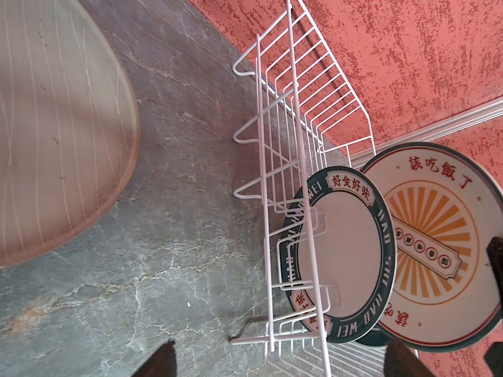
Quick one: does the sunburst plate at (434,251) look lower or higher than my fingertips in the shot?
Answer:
Higher.
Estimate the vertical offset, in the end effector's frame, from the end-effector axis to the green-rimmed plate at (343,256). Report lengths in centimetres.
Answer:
9.3 centimetres down.
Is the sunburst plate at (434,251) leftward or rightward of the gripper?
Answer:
Right.
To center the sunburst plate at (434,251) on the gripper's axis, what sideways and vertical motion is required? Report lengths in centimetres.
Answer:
15.7 centimetres to the right, 7.6 centimetres down.
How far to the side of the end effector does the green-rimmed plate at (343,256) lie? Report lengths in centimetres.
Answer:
6.9 centimetres to the right.
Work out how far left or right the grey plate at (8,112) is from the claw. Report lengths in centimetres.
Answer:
16.4 centimetres to the left.
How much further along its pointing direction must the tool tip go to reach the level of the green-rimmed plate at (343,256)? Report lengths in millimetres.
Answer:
Approximately 175 millimetres.
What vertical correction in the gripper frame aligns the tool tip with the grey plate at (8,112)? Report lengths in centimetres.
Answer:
6.2 centimetres up.
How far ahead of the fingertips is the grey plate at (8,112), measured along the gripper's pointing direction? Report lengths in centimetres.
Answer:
Approximately 10.4 centimetres.
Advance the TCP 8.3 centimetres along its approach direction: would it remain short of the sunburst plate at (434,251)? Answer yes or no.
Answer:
Yes.
